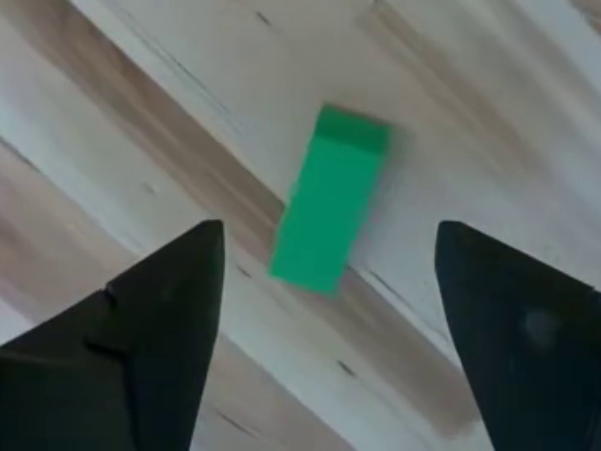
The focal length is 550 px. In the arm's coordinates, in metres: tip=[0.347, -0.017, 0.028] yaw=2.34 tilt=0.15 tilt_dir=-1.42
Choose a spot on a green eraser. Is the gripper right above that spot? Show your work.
Green eraser: at (334, 190)
Going straight down, the gripper lands at: (346, 191)
Gap right in the picture ≈ -0.003 m
Gap up in the picture ≈ 0.000 m
Picture right, in the arm's axes = (cos(yaw), sin(yaw)) = (cos(2.34), sin(2.34)) = (-0.696, 0.718)
Picture up, in the arm's axes = (-sin(yaw), cos(yaw)) = (-0.718, -0.696)
Move = gap right · picture right + gap up · picture up = -0.003 · (-0.696, 0.718) + 0.000 · (-0.718, -0.696) = (0.002, -0.002) m
New position = tip + move = (0.347, -0.017) + (0.002, -0.002) = (0.349, -0.019) m
Length of the move = √(0.002² + (-0.002)²) = 0.003 m
Lined up (within 0.02 m)? 0.003 < 0.02, so yes
